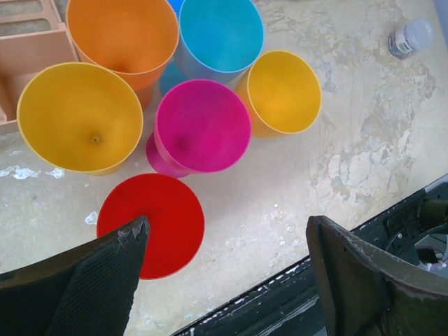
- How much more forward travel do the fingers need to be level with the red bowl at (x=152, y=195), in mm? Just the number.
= 73
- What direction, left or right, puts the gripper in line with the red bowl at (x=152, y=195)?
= left
